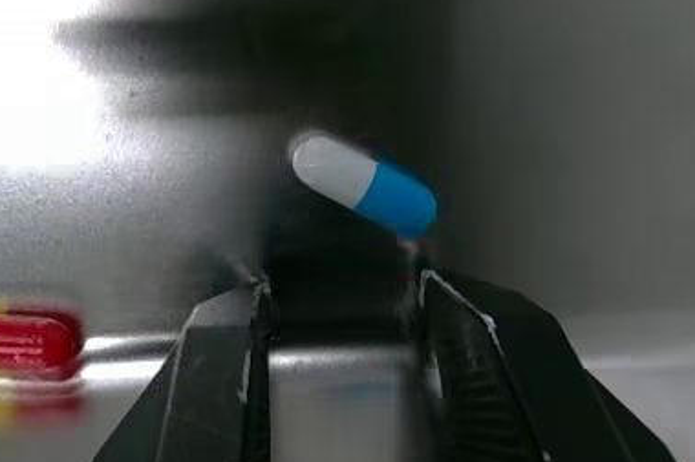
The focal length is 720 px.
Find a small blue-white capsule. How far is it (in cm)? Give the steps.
Pixel: (375, 189)
Endpoints: (295, 146), (432, 220)
Size in pixels = sqrt((432 - 295)^2 + (220 - 146)^2) = 156 px
Physical size: about 2.1 cm
Distance = focal length * physical size / size in pixels = 720 * 2.1 / 156 = 9.7 cm
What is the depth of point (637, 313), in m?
0.10
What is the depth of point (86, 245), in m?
0.10
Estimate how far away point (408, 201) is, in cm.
9.7
